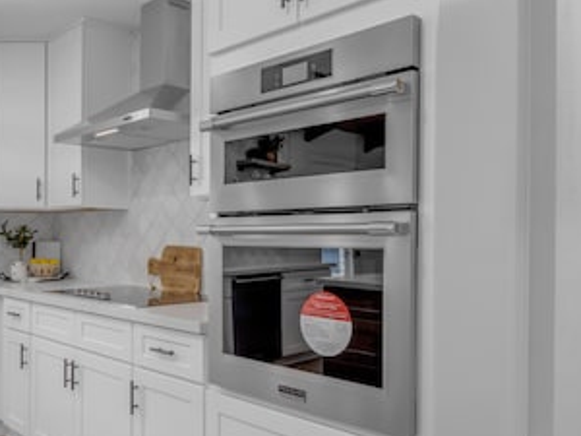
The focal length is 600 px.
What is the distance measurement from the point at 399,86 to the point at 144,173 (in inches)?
93.9

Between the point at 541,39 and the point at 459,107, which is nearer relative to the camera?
the point at 459,107

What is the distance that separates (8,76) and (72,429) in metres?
2.25

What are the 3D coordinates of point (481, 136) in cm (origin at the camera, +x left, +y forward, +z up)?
(-52, 174, 22)

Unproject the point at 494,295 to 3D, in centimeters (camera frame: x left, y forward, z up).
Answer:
(-58, 179, -23)

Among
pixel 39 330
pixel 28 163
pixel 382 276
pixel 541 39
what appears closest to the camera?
pixel 382 276

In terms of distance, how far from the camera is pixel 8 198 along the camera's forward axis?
366 cm

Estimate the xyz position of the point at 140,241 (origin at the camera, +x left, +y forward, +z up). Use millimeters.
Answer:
(919, 3592, -144)

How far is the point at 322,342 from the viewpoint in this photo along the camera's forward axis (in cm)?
168

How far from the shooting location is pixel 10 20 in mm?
3422

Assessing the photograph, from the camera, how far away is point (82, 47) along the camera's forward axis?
3.46 m

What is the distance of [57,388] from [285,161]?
1.84 metres

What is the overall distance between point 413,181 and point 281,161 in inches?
17.7

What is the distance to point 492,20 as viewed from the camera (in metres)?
1.80

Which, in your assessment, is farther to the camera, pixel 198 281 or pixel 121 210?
pixel 121 210

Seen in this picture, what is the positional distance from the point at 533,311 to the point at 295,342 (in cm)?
77

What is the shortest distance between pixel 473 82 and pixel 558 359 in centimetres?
91

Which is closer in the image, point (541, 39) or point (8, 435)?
point (541, 39)

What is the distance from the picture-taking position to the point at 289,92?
5.84 ft

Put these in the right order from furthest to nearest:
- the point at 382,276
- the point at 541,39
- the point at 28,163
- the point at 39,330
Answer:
the point at 28,163 → the point at 39,330 → the point at 541,39 → the point at 382,276

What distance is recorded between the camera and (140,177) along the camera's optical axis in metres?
3.61

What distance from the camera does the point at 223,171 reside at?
1.99 meters

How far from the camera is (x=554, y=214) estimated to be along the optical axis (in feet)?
6.35
